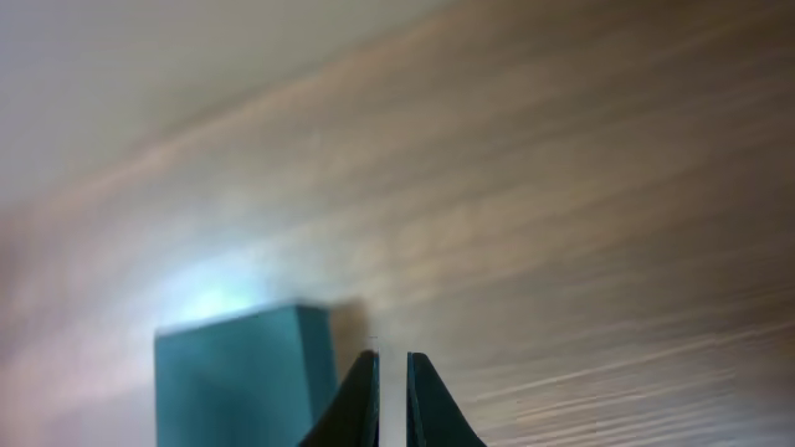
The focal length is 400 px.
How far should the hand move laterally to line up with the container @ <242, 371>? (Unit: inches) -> 6.7 inches left, more or less.
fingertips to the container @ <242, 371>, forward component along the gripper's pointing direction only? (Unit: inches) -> About 10.4 inches, forward only.
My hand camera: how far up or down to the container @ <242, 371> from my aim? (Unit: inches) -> Roughly 10.4 inches down.
